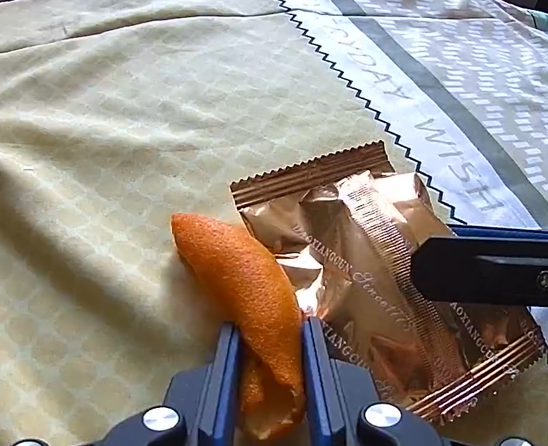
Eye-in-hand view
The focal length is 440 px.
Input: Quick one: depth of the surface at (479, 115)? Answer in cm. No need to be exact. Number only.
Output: 25
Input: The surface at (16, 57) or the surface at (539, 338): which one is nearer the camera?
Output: surface at (539, 338)
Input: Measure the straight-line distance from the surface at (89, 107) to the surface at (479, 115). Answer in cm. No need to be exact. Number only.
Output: 22
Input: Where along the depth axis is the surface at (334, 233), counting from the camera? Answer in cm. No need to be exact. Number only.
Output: 14
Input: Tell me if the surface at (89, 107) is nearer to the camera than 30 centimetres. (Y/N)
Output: Y
